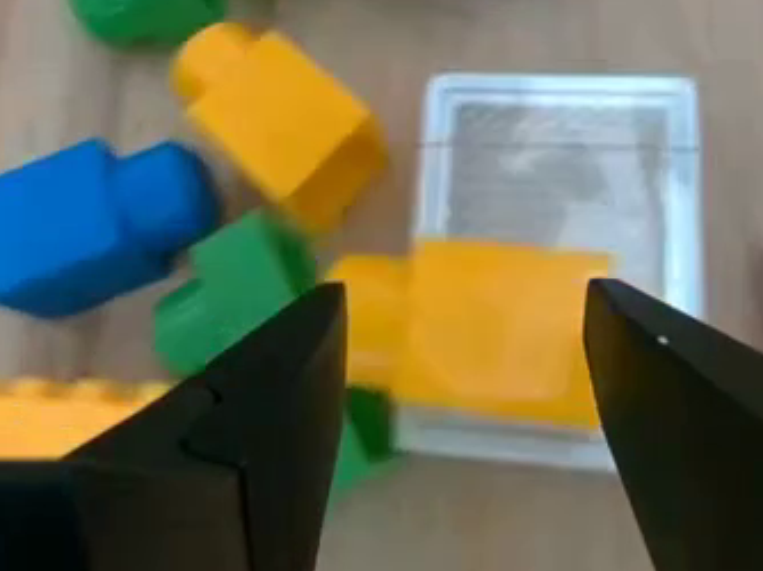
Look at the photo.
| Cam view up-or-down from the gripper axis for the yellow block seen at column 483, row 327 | down |
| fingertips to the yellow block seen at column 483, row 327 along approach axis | 21 mm |
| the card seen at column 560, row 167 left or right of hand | right |
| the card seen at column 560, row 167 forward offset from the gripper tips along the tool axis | 70 mm |
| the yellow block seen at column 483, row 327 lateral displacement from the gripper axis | right by 6 mm |
